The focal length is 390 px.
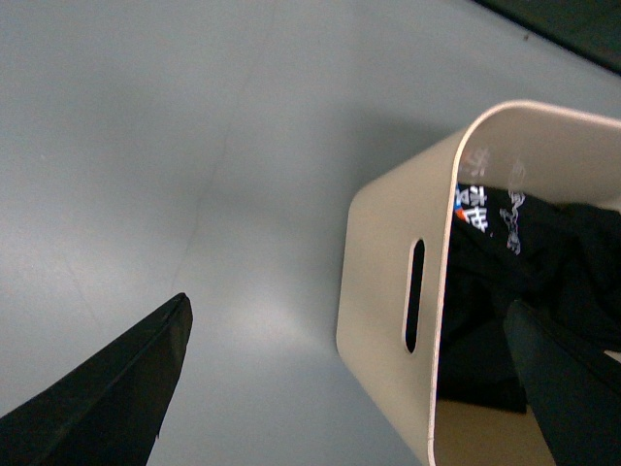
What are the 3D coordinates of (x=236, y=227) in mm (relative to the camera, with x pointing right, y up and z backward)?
(-80, 12, -420)

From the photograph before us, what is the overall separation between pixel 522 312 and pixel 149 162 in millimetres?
396

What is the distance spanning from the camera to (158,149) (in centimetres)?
41.0

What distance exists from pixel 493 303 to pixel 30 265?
1.535ft

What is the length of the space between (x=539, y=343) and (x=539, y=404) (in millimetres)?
14

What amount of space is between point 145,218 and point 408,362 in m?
0.29

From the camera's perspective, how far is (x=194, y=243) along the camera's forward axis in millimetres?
409

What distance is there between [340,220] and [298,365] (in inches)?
6.63

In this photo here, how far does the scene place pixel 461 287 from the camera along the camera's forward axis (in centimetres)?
42.1

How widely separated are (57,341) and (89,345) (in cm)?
2.9

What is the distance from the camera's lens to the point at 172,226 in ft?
1.33

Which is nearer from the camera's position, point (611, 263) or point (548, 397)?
point (548, 397)

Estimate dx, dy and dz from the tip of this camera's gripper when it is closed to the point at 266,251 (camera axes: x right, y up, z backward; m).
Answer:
(-0.058, 0.004, -0.324)

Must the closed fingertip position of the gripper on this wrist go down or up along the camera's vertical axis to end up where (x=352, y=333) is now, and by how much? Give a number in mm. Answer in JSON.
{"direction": "down", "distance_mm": 73}

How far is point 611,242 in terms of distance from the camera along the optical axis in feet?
1.39

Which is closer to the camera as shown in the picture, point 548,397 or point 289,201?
point 548,397

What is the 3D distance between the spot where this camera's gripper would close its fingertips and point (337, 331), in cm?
33.8

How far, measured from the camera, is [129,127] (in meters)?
0.41

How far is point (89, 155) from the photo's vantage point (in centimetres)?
39.5

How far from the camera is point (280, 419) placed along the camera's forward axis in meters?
0.42

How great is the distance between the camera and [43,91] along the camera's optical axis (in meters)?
0.39

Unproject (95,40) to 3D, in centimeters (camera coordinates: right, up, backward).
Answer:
(-22.6, 20.9, -40.3)

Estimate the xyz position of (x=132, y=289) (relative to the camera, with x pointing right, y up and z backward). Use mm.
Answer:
(-180, -52, -391)

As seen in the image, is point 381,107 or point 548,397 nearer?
point 548,397

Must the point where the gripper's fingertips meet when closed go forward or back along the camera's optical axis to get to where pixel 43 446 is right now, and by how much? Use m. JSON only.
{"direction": "back", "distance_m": 0.046}
